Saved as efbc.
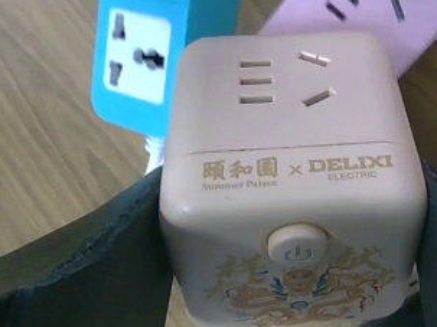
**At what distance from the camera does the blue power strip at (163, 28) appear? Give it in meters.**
0.223

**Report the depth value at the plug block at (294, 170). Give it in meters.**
0.117

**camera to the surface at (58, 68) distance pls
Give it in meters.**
0.314

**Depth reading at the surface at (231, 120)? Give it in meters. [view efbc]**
0.128

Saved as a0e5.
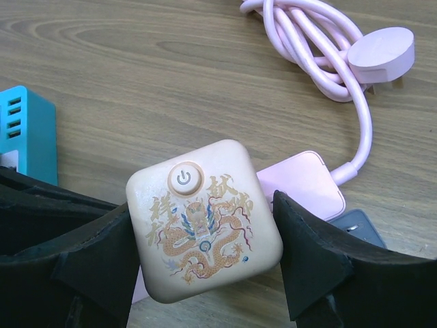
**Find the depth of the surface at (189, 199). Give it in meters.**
0.122

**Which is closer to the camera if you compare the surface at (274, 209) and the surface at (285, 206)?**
surface at (285, 206)

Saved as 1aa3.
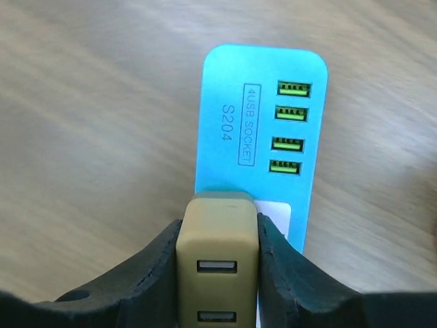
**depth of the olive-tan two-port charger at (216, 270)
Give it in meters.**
0.111

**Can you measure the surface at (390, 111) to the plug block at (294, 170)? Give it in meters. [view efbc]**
0.028

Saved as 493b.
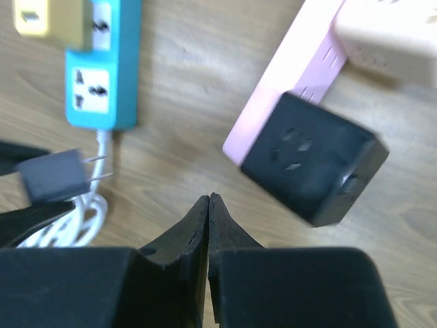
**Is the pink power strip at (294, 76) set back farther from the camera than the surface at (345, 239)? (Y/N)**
N

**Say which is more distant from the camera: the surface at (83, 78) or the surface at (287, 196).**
surface at (83, 78)

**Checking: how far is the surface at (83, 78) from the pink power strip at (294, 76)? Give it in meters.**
0.163

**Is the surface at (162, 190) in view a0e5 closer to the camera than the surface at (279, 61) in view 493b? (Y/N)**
Y

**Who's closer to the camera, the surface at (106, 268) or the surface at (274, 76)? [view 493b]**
surface at (106, 268)

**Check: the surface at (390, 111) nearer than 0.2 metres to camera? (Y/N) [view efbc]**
Y

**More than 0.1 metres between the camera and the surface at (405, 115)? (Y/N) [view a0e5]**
Y

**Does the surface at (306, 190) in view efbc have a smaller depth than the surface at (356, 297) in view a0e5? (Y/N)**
N

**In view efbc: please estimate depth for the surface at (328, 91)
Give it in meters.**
0.132

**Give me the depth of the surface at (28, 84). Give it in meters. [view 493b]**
0.261

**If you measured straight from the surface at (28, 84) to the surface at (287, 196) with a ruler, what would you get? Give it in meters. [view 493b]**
0.268

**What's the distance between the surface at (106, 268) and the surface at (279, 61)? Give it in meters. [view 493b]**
0.169

